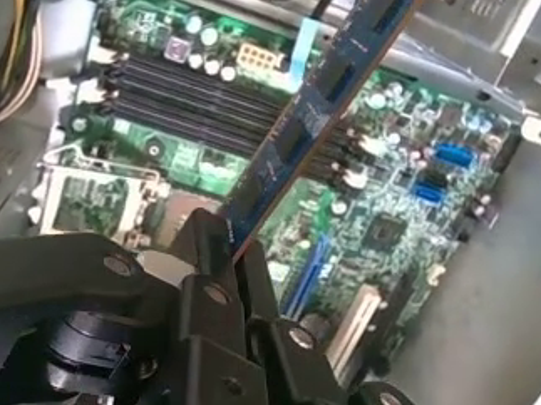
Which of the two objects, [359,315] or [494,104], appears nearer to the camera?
[494,104]

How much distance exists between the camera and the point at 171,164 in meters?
0.378

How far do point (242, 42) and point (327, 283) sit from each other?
0.157 m

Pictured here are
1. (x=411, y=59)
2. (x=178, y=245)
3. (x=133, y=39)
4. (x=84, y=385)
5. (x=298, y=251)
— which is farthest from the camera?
(x=298, y=251)

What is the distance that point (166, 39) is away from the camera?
0.349 m

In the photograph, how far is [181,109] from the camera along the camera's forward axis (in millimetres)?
360

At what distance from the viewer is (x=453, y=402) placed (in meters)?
0.376

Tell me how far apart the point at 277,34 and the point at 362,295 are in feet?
0.545

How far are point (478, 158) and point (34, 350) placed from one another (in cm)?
33.6

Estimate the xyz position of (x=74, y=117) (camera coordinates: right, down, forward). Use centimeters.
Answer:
(-10.8, -4.6, 36.0)

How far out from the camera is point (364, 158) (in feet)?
1.203

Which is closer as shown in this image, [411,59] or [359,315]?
[411,59]

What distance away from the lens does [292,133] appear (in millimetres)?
151

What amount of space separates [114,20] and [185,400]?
0.296m

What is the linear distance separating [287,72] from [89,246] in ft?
0.854

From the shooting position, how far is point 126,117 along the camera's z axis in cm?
35.8

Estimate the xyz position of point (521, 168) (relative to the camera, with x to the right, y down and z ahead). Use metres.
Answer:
(0.138, -0.018, 0.386)

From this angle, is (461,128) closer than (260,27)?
No

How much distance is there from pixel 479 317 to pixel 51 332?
0.322m

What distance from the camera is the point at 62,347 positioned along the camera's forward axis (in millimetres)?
99

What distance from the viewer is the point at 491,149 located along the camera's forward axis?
39.3cm

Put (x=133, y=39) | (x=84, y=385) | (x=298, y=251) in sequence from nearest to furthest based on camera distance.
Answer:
(x=84, y=385) < (x=133, y=39) < (x=298, y=251)

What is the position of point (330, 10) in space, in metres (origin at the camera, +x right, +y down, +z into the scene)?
(0.031, -0.101, 0.370)
